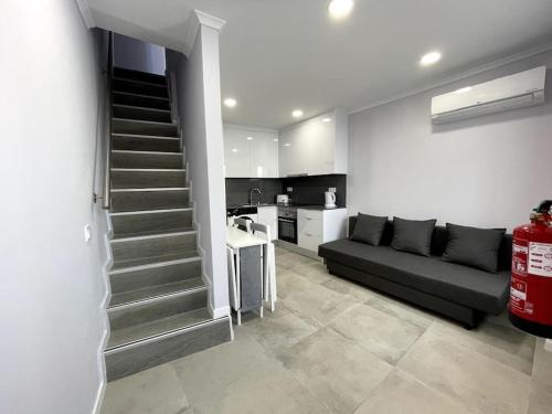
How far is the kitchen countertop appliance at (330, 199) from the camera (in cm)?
402.7
